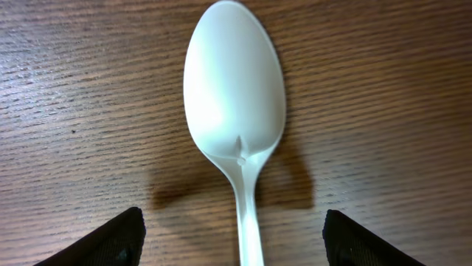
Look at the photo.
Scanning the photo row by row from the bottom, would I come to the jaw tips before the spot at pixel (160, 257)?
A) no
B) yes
A
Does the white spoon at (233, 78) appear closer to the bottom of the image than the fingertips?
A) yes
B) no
B
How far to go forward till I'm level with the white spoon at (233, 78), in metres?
0.011 metres
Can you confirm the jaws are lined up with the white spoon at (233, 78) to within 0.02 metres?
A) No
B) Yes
A
